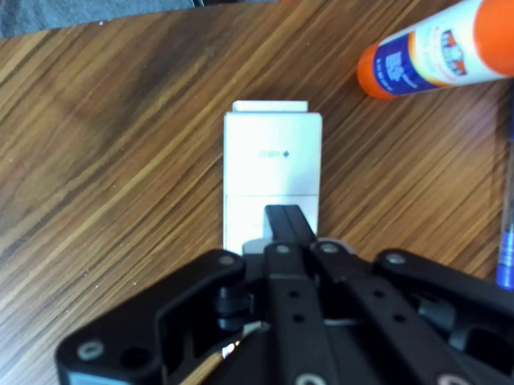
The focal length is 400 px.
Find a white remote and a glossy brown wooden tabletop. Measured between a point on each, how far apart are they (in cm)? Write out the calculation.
White remote: at (271, 171), depth ≈ 17.7 cm
Glossy brown wooden tabletop: at (48, 209), depth ≈ 19.3 cm
Difference in the image plane ≈ 10.6 cm
Depth difference = 19.3 − 17.7 = 1.6 cm
Distance = √(difference in the image plane² + depth difference²) = √(10.6² + 1.6²) = 10.7 cm
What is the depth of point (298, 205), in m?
0.180
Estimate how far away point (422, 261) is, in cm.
11.9
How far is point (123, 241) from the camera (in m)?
0.197
